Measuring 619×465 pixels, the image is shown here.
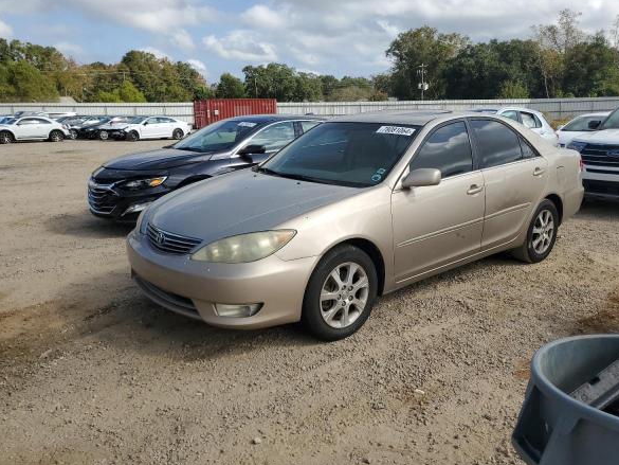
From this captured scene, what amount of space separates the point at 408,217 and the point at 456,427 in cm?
173

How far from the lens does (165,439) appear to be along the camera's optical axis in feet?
9.58

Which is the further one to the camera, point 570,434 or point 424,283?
point 424,283

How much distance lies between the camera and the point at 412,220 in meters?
4.32

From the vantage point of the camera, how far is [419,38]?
71.3 meters

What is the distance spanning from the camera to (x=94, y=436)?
2.96 meters

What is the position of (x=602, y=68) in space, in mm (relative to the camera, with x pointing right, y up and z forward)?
(29441, 16474, 56279)

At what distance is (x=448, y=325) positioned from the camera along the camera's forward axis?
4269mm

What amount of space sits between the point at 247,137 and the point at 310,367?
15.4 ft

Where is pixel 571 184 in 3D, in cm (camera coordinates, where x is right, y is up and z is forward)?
(281, 51, 600)

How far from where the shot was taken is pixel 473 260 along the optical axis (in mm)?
5022

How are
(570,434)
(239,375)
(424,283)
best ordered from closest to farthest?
(570,434), (239,375), (424,283)

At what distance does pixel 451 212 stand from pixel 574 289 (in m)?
1.45

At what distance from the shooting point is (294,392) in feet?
11.0

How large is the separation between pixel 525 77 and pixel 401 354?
207ft

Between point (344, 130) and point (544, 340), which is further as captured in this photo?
point (344, 130)

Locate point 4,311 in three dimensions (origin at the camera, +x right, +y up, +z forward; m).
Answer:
(-2.48, -0.64, 4.65)

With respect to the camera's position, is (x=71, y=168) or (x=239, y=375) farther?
(x=71, y=168)

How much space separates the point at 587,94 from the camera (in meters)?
56.7

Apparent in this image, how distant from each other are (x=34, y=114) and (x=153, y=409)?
31.8 m

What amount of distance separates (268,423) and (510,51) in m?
65.4

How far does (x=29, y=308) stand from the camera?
185 inches

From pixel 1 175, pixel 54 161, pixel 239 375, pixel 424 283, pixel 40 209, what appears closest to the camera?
pixel 239 375
